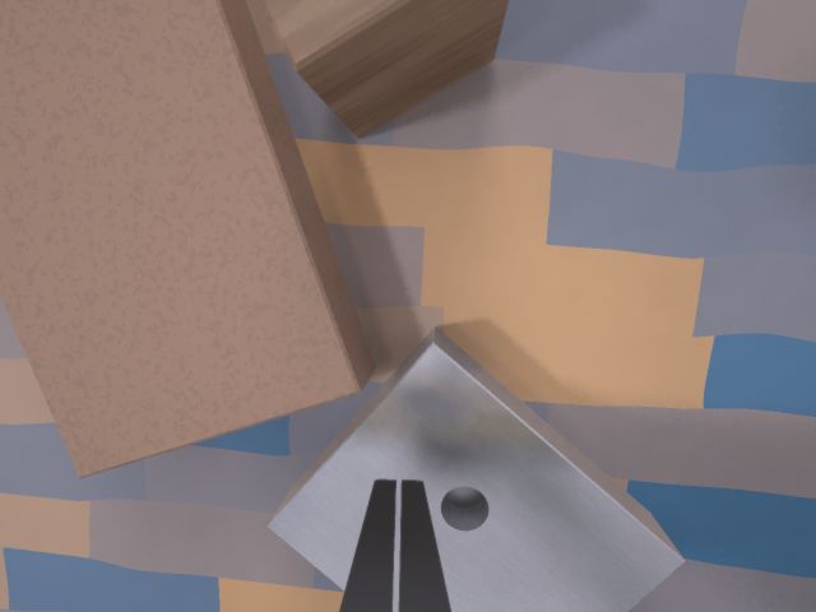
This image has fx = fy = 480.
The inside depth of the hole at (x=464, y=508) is 1.1 centimeters.
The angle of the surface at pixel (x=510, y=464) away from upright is 90°.
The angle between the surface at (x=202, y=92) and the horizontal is 0°.
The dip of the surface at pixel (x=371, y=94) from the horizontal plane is 90°.
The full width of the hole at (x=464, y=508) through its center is 1.2 centimeters.
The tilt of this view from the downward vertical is 9°.
